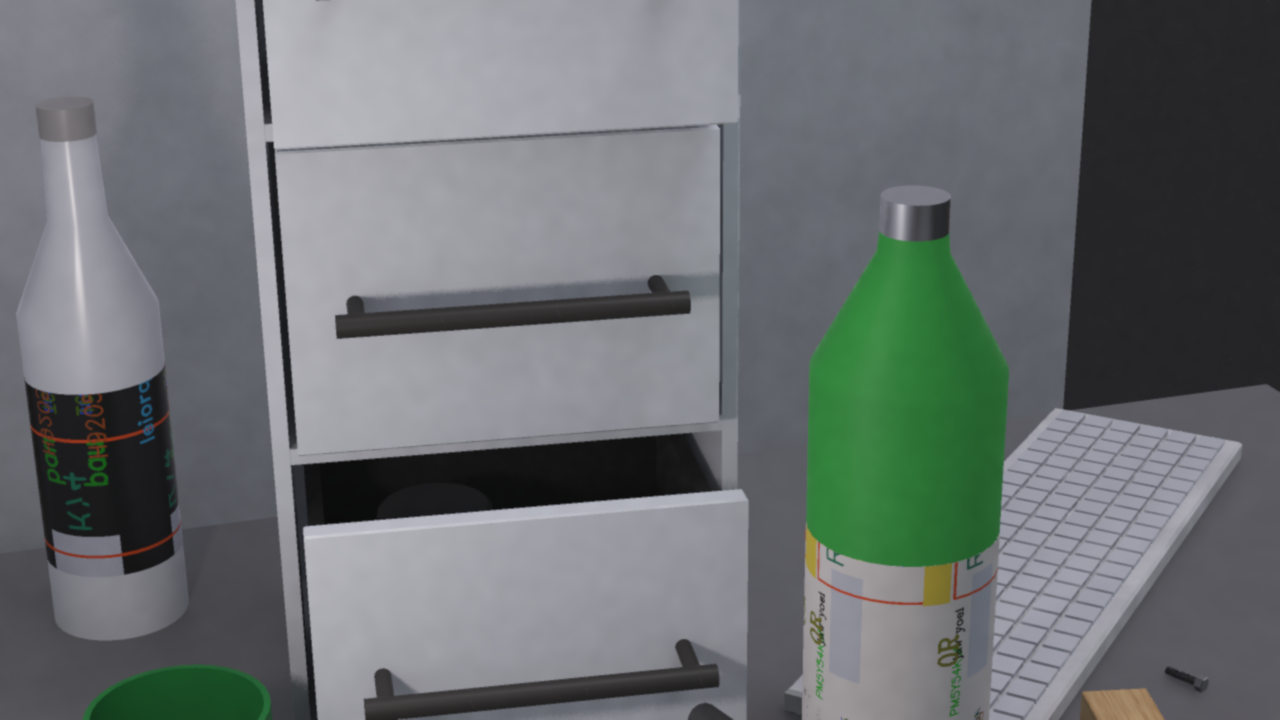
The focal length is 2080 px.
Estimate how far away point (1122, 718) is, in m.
1.021
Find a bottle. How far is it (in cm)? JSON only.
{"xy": [98, 403], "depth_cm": 112.2}
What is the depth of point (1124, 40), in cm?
539.9
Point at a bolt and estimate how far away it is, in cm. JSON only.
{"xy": [1188, 678], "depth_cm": 111.2}
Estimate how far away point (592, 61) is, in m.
0.908
